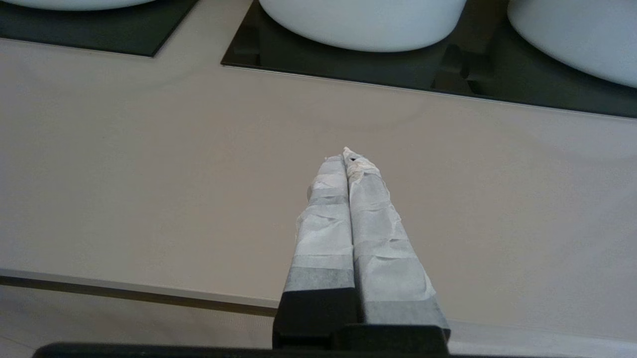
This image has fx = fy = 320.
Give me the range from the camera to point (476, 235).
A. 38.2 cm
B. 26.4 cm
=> B.
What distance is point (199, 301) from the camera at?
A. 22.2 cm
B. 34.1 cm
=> A.
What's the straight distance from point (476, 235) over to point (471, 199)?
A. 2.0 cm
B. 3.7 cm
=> B.
